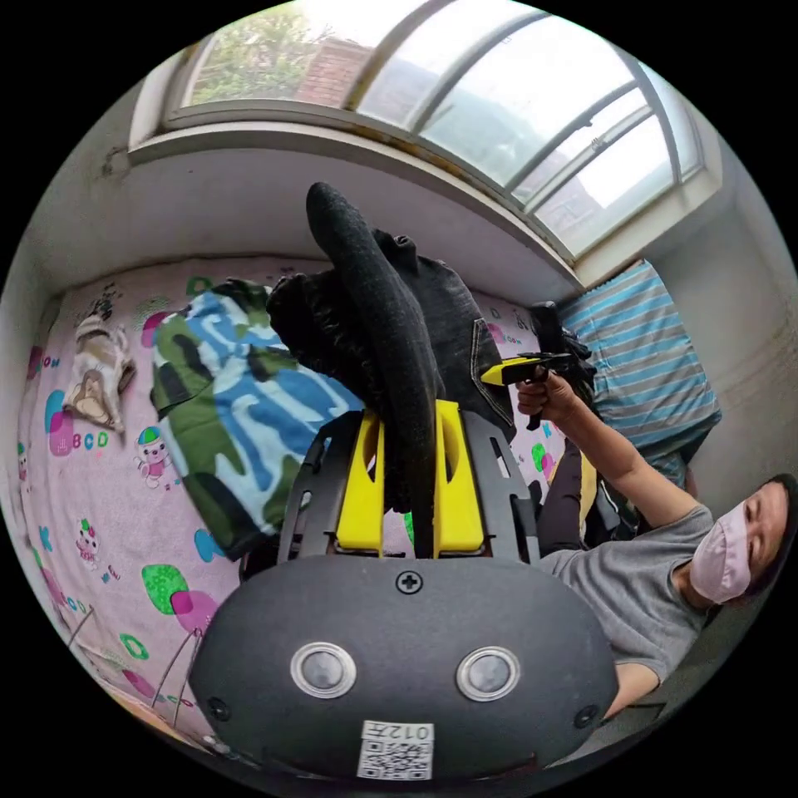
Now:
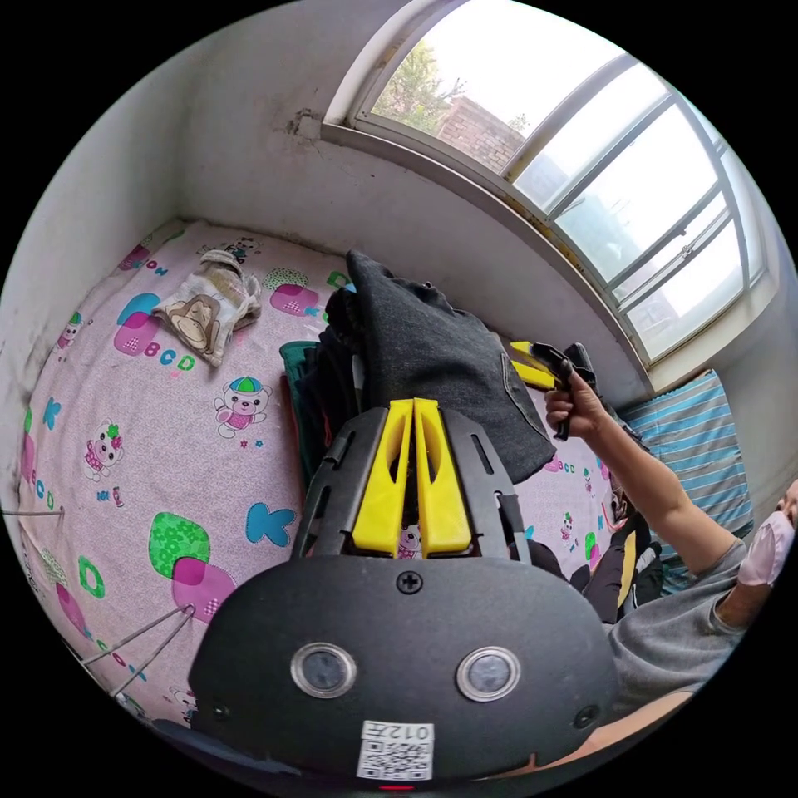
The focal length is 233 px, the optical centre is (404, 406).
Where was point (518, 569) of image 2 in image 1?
on the gripper
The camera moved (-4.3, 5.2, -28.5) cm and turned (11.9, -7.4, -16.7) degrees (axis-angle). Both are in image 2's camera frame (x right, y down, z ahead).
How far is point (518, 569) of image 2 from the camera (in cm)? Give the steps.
In image 1: it moves with the camera, so can't triangulate
Depth ~ 4.8 cm
